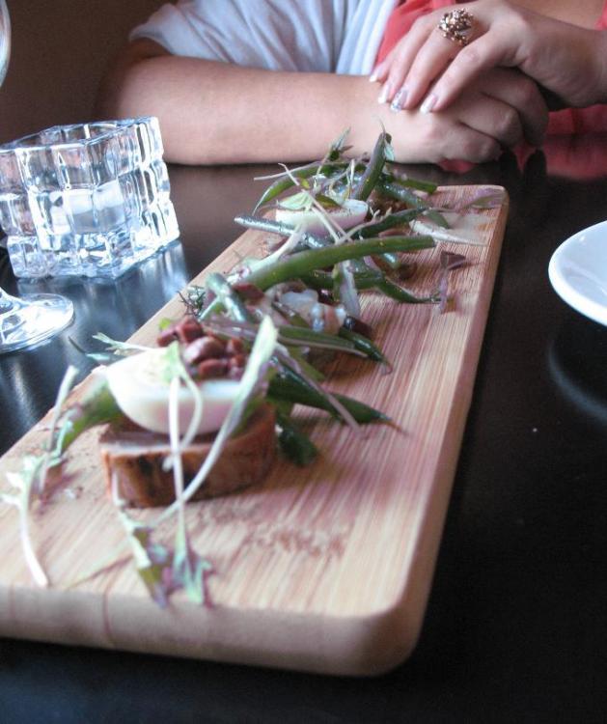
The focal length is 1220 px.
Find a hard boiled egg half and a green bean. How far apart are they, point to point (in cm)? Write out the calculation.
Hard boiled egg half: pixel (153, 394), depth ≈ 44.1 cm
Green bean: pixel (334, 258), depth ≈ 54.8 cm
Gap in the image plane ≈ 9.0 cm
Depth gap = 54.8 - 44.1 = 10.7 cm
Total distance = sqrt(gap in the image plane^2 + depth gap^2) = sqrt(9.0^2 + 10.7^2) = 14.0 cm
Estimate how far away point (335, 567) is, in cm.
41.7
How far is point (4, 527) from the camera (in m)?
0.446
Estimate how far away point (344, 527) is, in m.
0.430
